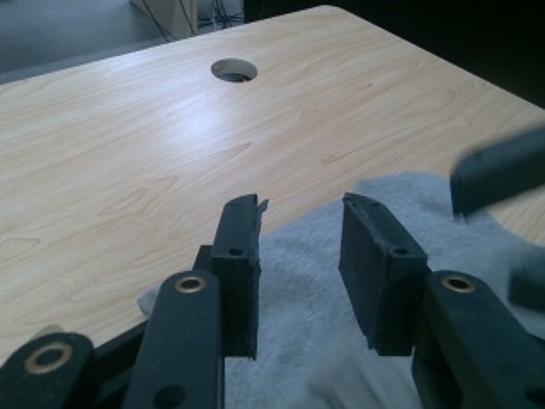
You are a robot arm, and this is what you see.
Is the distance from the camera to the spot at pixel <34, 48> smaller than the distance from the camera to the cloth @ <302, 273>? (Y/N) -> N
How do the spot at pixel <539, 230> and the spot at pixel <210, 21> compare, which is closer to the camera? -> spot at pixel <539, 230>
Let me check the distance from the spot at pixel <433, 181> to the cloth @ <302, 273>. [m] Digits only. -> 0.137
If I drew a straight line from the spot at pixel <385, 161> to the spot at pixel <470, 208>, how long would it be, in m? Digits only. -> 0.202
